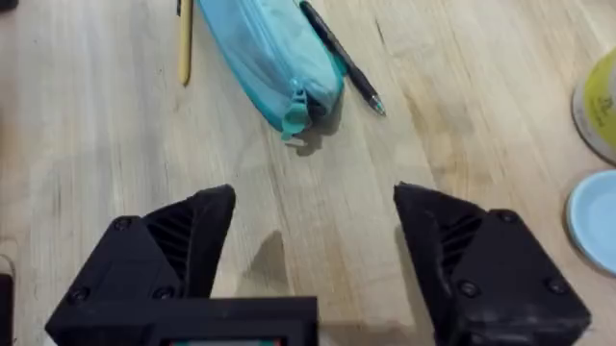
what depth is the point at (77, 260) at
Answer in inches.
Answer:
12.3in, roughly.
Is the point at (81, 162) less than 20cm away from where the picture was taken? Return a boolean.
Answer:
false
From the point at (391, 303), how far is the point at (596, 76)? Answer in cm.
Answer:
Estimated: 24.1cm.
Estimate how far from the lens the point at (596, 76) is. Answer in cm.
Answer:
That's 27.6cm.
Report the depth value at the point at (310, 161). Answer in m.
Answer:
0.315m or so.
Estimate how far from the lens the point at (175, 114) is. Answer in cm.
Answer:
That's 34.2cm.
